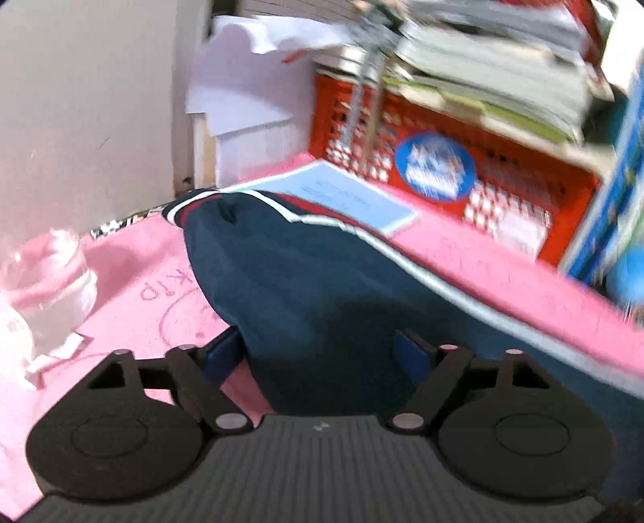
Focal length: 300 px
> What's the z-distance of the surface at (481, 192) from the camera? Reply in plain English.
29.5 centimeters.
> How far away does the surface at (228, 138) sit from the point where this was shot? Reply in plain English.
About 31.3 centimeters from the camera.
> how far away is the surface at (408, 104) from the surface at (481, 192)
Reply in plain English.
Roughly 13.1 centimeters.
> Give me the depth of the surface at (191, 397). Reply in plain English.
Around 6.7 centimeters.
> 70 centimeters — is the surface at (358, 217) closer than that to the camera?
yep
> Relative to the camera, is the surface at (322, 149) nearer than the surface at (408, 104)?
nope
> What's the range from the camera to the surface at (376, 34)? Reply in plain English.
The depth is 27.5 centimeters.
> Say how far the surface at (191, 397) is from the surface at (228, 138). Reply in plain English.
approx 30.9 centimeters
